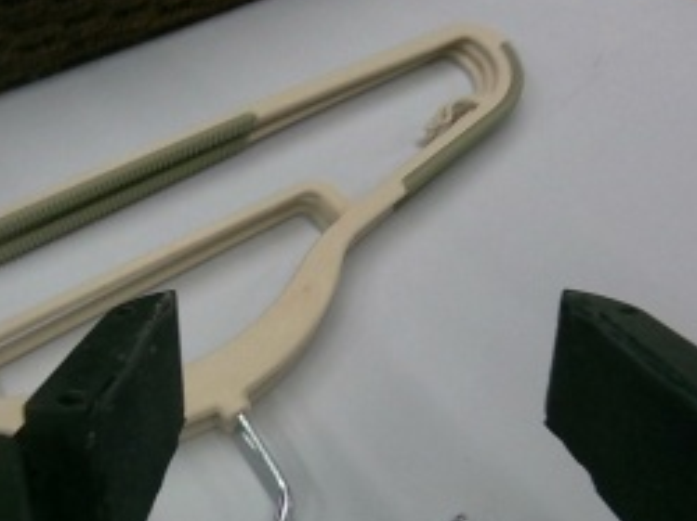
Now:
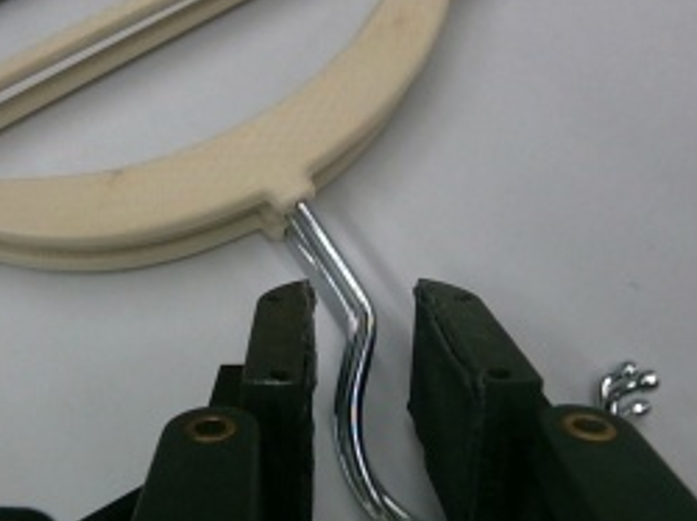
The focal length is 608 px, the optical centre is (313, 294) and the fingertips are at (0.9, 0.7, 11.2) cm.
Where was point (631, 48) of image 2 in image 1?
[467, 297]
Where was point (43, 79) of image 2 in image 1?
[58, 316]
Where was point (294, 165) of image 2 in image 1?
[235, 389]
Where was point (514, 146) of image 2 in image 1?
[387, 368]
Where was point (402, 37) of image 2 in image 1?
[308, 300]
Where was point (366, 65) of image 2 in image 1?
[285, 317]
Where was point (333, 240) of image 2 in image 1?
[264, 436]
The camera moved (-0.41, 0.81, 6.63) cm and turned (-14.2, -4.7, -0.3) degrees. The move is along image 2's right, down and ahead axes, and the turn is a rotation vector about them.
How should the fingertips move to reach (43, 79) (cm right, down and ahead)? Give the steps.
Match in image 1: (58, 316)
Lens distortion: small
Without the rotation = (58, 316) rotated by (14.2, 4.7, 0.3) degrees = (110, 164)
Parallax in y = 164 - 79 = 85 px
Pixels from centre = 164 - 294 = -130 px
Depth = (focal length × move down - pixels from centre × move ahead) / parallax = (608 × 0.81 - (-130) × 6.63) / 85 = (492.48 - (-861.9)) / 85 = 1354.38 / 85 = 15.9 cm
Right of the camera = (x - centre x) × depth / focal length = (43 - 313) × 15.9 / 608 = -7.1 cm
Down from the camera = (y - centre y) × depth / focal length = (79 - 294) × 15.9 / 608 = -5.6 cm
Offset = (right, down, depth) - fingertips = (-7.1, -5.6, 15.9) - (0.9, 0.7, 11.2) = (-8.0, -6.3, 4.7) cm
If I closed now, would that point be between the fingertips? no
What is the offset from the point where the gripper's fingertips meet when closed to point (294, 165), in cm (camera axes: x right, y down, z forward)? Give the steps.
Match in image 1: (235, 389)
Lens distortion: small
Without the rotation = (235, 389) rotated by (14.2, 4.7, 0.3) degrees = (286, 237)
Parallax in y = 237 - 165 = 72 px
Pixels from centre = 237 - 294 = -57 px
Depth = (focal length × move down - pixels from centre × move ahead) / parallax = (608 × 0.81 - (-57) × 6.63) / 72 = (492.48 - (-377.91)) / 72 = 870.39 / 72 = 12.1 cm
Right of the camera = (x - centre x) × depth / focal length = (294 - 313) × 12.1 / 608 = -0.4 cm
Down from the camera = (y - centre y) × depth / focal length = (165 - 294) × 12.1 / 608 = -2.6 cm
Offset = (right, down, depth) - fingertips = (-0.4, -2.6, 12.1) - (0.9, 0.7, 11.2) = (-1.3, -3.3, 0.9) cm
If I closed now, would that point be between the fingertips? no
